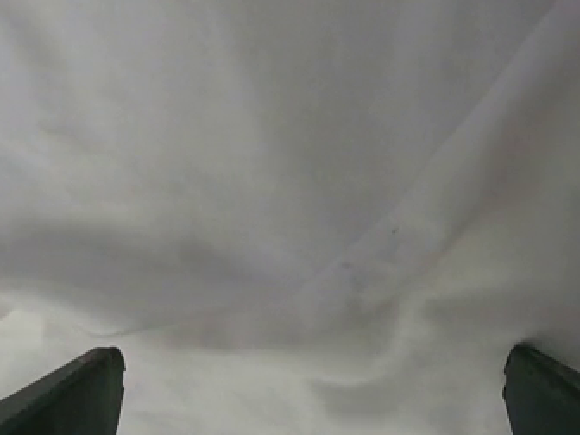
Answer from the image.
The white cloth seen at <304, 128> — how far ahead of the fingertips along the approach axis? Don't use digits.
forty-one millimetres
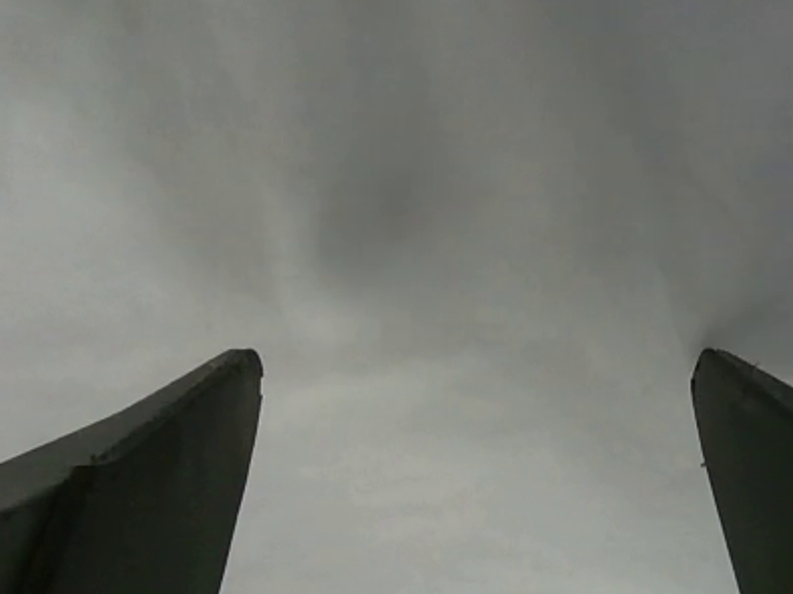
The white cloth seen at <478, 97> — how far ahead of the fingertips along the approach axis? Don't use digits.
twenty-nine millimetres
